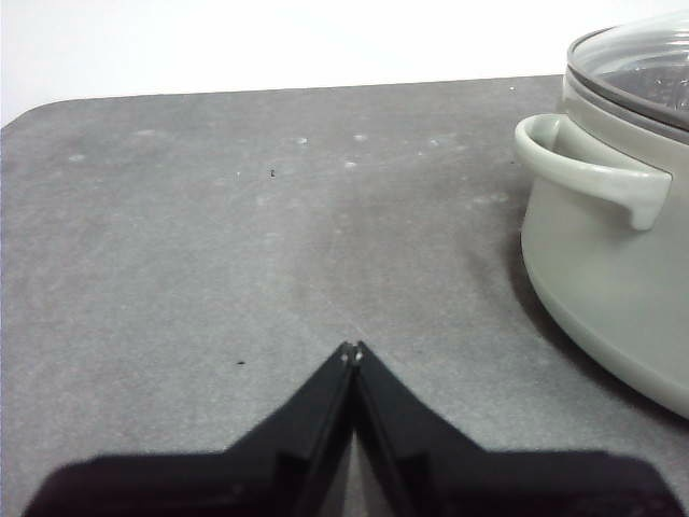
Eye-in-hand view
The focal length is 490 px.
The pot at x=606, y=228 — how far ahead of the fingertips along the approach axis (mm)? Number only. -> 86
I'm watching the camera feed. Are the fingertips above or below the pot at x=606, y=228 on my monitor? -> below
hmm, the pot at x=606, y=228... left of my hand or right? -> right
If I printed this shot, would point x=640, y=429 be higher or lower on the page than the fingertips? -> lower
